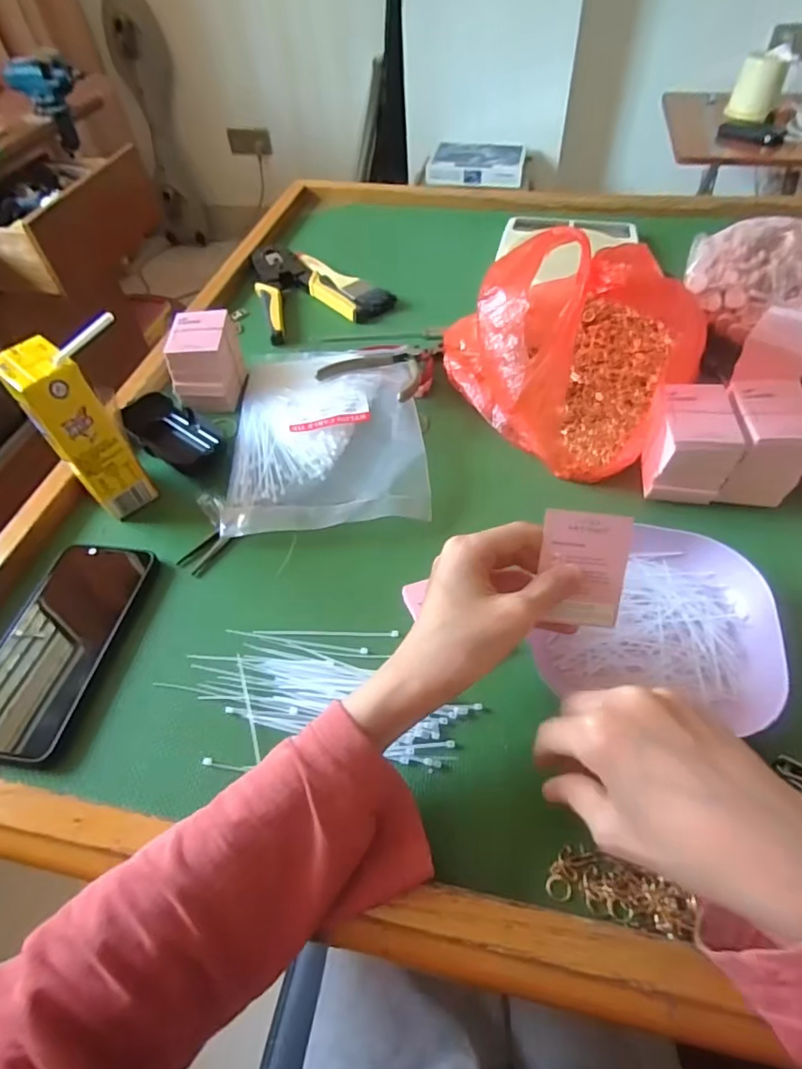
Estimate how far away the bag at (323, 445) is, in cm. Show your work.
Opposite edges: (214, 502), (431, 502)
Physical size across the line of sight ~ 19.2 cm
Apparent size = 431 - 214 = 217 px
Focal length ~ 560 px
Distance = focal length * physical size / apparent size = 560 * 19.2 / 217 = 49.5 cm
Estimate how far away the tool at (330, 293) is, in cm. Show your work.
Opposite edges: (258, 296), (396, 296)
Physical size across the line of sight ~ 16.3 cm
Apparent size = 396 - 258 = 138 px
Distance = focal length * physical size / apparent size = 560 * 16.3 / 138 = 66.1 cm
